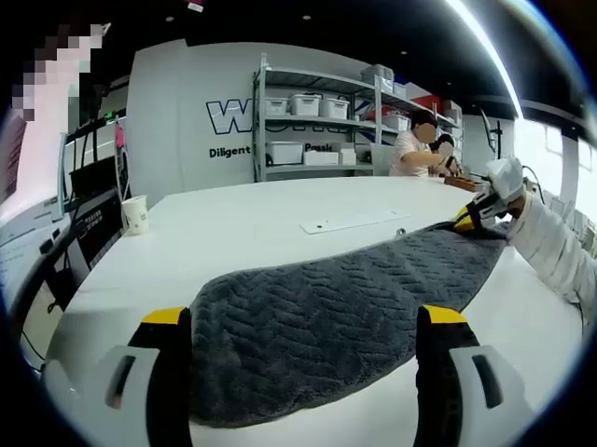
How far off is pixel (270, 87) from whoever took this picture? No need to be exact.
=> 7 ft
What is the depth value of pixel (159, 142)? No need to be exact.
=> 6 ft
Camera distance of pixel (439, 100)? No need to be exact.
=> 11 ft
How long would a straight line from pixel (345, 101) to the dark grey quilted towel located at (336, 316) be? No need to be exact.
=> 8 ft
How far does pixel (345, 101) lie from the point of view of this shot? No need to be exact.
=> 7 ft
